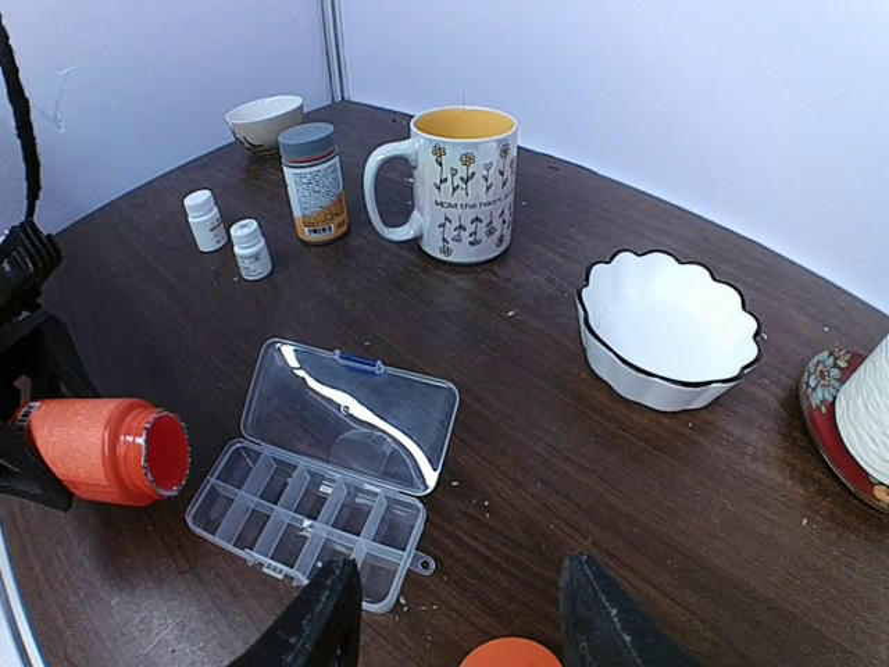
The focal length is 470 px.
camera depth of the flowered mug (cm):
35.3
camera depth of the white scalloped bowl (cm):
34.1
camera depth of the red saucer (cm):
26.9
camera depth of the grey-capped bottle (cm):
39.3
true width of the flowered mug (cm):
12.2
